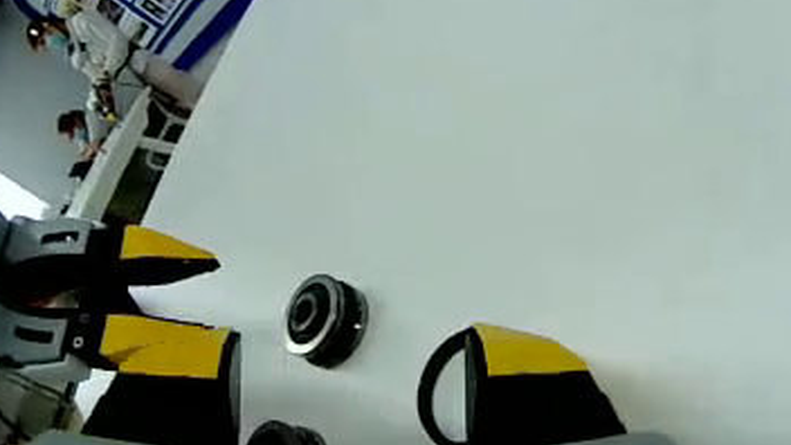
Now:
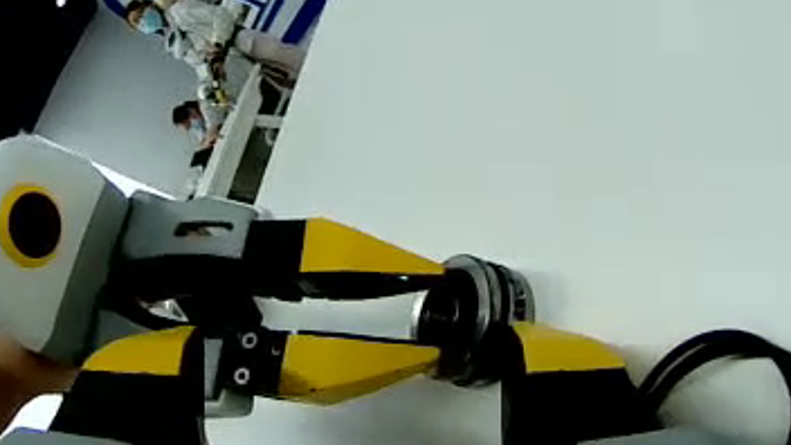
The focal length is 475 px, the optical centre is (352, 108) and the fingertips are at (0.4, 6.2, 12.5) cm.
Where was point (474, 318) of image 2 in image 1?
[324, 320]
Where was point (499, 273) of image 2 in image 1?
[346, 289]
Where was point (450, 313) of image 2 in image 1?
[314, 310]
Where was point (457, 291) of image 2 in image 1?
[319, 295]
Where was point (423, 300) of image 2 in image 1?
[295, 301]
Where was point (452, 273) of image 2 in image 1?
[313, 287]
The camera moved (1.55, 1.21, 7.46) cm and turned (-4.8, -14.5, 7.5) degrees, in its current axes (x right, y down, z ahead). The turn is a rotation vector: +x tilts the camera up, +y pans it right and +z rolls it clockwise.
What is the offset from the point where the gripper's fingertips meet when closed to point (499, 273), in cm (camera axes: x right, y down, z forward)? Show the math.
In image 1: (346, 289)
Lens distortion: significant, but it mostly cancels in the depth
Without the rotation = (346, 289) rotated by (4.8, 14.5, -7.5) degrees = (488, 241)
Parallax in y = 241 - 273 = -32 px
Pixels from centre = 241 - 108 = 133 px
Depth = (focal length * move down - pixels from centre * move ahead) / parallax = (475 * 1.21 - 133 * 7.46) / (-32) = (574.75 - 992.18) / (-32) = -417.43 / (-32) = 13.0 cm
Right of the camera ~ 4.4 cm
Down from the camera ~ 4.9 cm
From the fingertips = (right, down, depth) - fingertips = (4.4, 4.9, 13.0) - (0.4, 6.2, 12.5) = (4.0, -1.3, 0.5) cm
Between the fingers? maybe
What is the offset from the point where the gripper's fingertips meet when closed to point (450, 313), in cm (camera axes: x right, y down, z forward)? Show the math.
In image 1: (314, 310)
Lens distortion: too large to triangulate
Depth by eye ~ 13.2 cm
Right of the camera ~ 2.9 cm
Down from the camera ~ 6.2 cm
From the fingertips = (right, down, depth) - fingertips = (2.9, 6.2, 13.2) - (0.4, 6.2, 12.5) = (2.5, 0.0, 0.7) cm
Between the fingers? maybe
